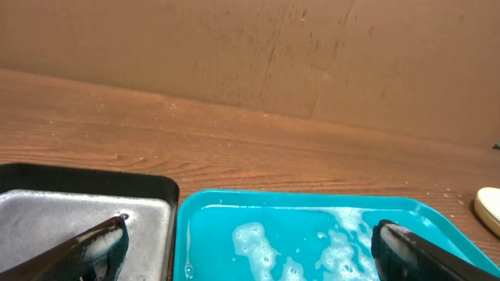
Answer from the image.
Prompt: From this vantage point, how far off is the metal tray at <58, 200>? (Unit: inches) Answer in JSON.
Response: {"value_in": 10.6}

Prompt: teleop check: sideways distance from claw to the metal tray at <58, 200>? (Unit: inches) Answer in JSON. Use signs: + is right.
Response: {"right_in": -8.1}

